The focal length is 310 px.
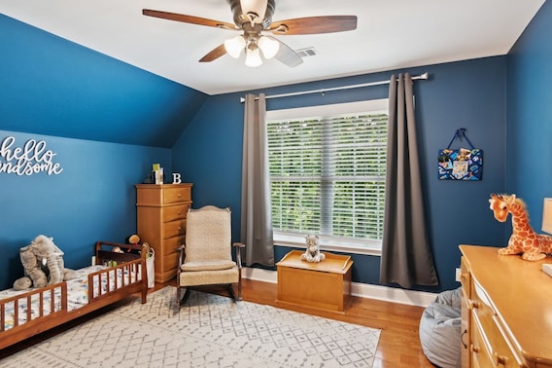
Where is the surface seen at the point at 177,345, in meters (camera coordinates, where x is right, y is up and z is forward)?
(-0.80, -1.31, 2.51)

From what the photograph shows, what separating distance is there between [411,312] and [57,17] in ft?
13.1

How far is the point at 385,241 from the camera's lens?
3.28 metres

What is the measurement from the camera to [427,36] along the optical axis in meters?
2.55

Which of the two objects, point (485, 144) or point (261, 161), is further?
point (261, 161)

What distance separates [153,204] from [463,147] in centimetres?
369

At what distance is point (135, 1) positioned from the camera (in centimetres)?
198

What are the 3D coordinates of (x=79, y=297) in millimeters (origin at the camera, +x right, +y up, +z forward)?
(-1761, -1011, 2747)

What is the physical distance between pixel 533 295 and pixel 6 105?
3.86 m

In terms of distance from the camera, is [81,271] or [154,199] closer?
[81,271]

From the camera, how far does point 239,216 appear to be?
168 inches

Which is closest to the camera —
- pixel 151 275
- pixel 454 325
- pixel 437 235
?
pixel 454 325

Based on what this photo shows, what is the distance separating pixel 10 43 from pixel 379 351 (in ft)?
12.3

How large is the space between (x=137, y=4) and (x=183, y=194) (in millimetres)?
2726

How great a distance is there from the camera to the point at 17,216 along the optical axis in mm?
3010

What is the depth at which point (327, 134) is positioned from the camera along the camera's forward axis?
12.4 ft

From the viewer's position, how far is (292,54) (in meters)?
2.18

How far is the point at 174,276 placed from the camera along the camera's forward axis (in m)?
4.16

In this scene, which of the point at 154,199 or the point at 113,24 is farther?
the point at 154,199

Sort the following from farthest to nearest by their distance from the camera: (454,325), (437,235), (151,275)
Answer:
(151,275)
(437,235)
(454,325)

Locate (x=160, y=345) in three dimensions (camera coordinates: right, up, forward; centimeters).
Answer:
(-94, -131, 251)

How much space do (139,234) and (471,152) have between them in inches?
162

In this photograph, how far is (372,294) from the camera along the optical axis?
11.5 feet
